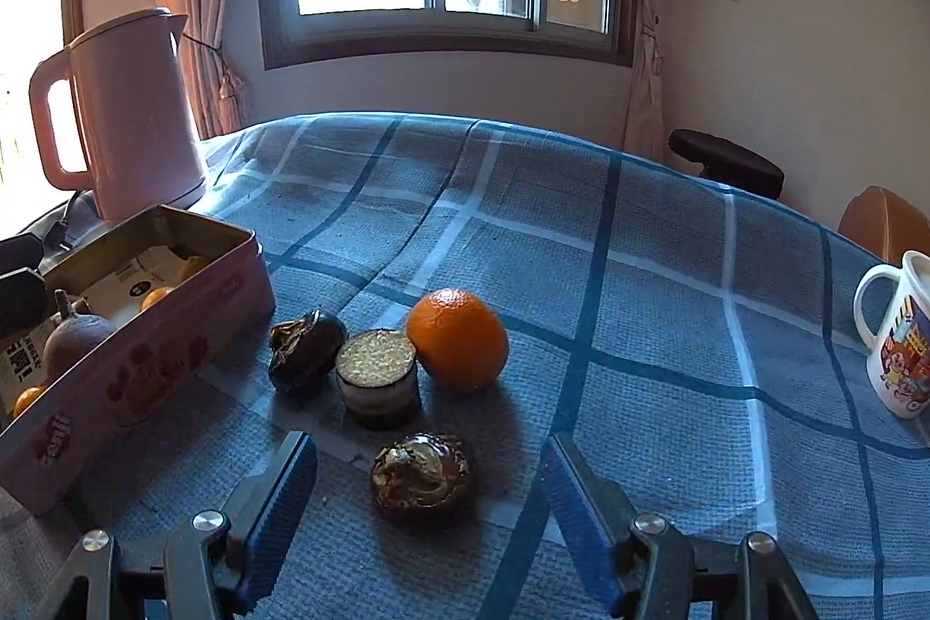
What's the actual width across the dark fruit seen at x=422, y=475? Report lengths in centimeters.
Approximately 3.6 cm.
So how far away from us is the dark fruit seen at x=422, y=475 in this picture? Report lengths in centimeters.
About 13.4 cm from the camera.
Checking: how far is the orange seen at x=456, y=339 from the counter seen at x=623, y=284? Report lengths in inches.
Looks like 6.0 in.
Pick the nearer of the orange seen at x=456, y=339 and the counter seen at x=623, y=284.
The orange is in front.
